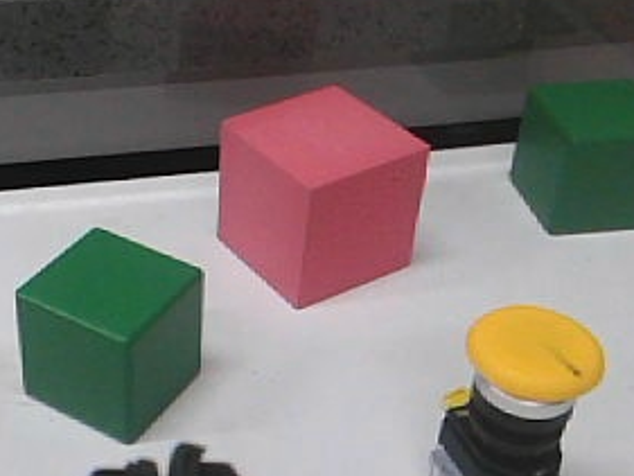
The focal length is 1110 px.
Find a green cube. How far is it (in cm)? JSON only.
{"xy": [109, 319], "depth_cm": 37.1}
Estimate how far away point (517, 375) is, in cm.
31.2
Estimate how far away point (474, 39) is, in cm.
50.3
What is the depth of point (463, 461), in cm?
34.7
